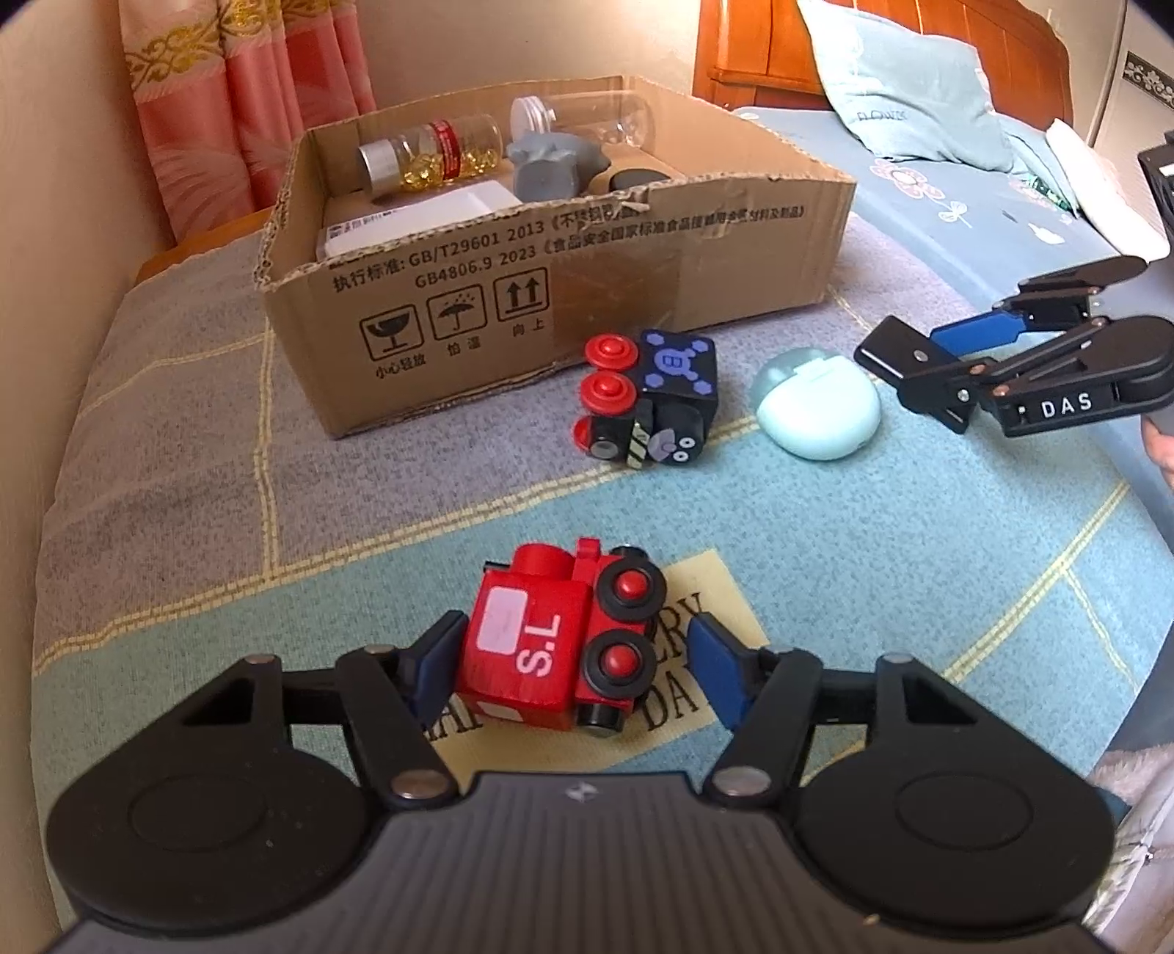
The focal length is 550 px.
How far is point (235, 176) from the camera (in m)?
0.38
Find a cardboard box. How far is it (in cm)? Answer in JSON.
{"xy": [454, 312], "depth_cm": 18.1}
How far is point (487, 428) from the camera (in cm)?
20.6
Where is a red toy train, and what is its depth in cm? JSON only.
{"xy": [556, 650], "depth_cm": 12.4}
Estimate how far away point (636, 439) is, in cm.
18.5
